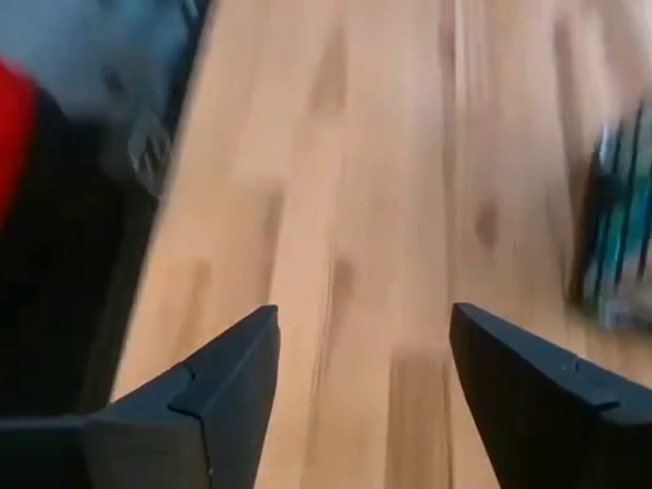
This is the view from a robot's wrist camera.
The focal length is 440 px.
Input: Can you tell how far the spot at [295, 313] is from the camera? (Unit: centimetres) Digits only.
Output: 30.5
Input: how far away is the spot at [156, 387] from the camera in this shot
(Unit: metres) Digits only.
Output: 0.065
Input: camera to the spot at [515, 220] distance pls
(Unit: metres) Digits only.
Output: 0.332
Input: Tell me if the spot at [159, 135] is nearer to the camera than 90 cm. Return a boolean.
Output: true
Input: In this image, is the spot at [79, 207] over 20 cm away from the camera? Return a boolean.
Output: true
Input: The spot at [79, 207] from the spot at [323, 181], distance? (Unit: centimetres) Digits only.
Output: 20.9
